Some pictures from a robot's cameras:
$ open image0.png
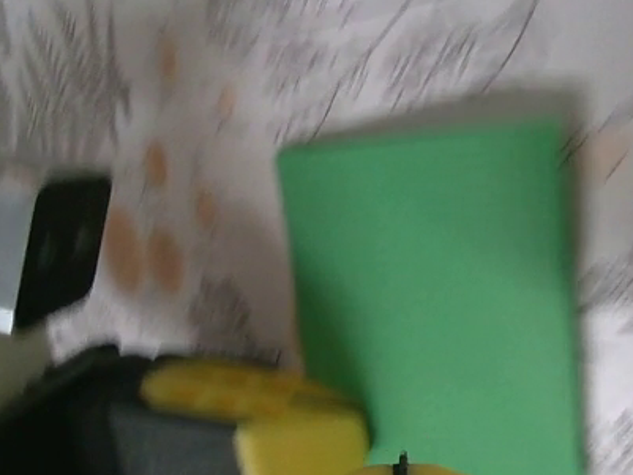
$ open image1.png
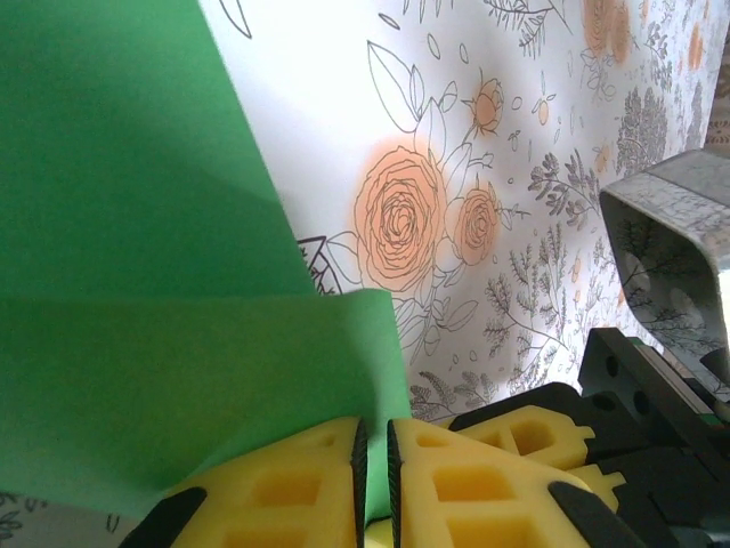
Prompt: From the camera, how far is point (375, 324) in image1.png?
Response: 8.7 centimetres

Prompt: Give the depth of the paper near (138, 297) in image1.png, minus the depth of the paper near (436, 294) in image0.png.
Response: -9.5 centimetres

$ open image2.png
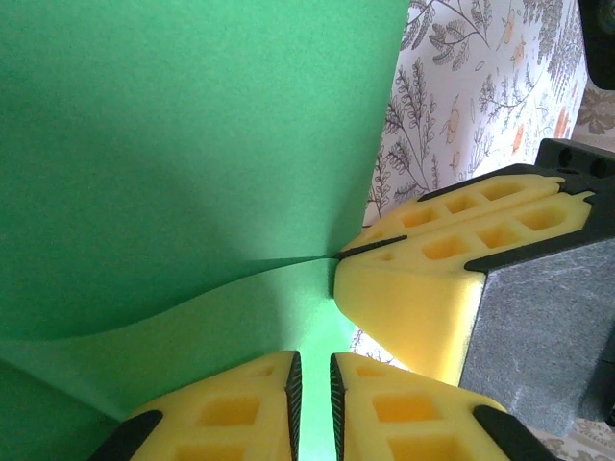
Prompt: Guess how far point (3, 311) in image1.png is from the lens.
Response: 5.0 centimetres

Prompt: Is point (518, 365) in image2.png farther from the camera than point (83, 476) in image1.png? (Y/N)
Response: Y

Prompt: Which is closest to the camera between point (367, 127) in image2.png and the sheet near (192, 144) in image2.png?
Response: the sheet near (192, 144) in image2.png

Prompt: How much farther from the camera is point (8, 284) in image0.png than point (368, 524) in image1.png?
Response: 4.6 centimetres

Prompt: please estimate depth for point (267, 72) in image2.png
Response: 7.2 centimetres

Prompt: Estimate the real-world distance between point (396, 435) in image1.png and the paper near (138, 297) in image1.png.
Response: 5.0 centimetres

